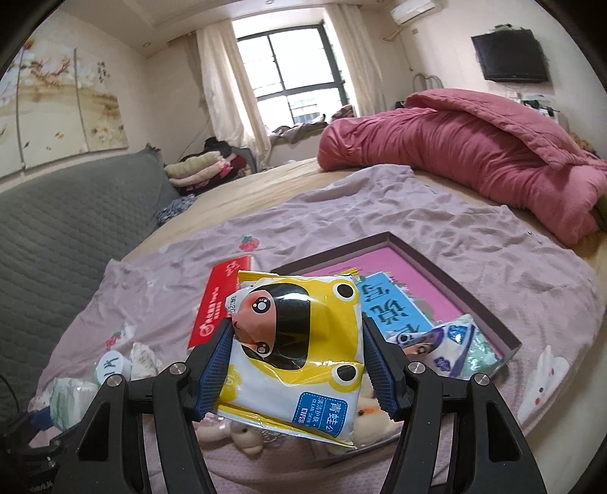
**Question:** Please determine how far apart the spot at (299, 417) and the spot at (182, 141) are.
A) 159 centimeters
B) 598 centimeters
C) 308 centimeters
**Answer:** C) 308 centimeters

**Question:** At what distance from the camera does the spot at (191, 215) appear?
A) 245 centimeters
B) 115 centimeters
**Answer:** B) 115 centimeters

**Question:** Depth to the spot at (101, 237), please.
A) 77 centimeters
B) 20 centimeters
C) 32 centimeters
D) 49 centimeters
**Answer:** A) 77 centimeters

**Question:** Along the viewing direction, how far away is the spot at (195, 302)?
A) 89 centimeters
B) 42 centimeters
**Answer:** B) 42 centimeters

**Question:** please estimate depth for the spot at (299, 417)
A) 4 centimeters
B) 8 centimeters
**Answer:** B) 8 centimeters

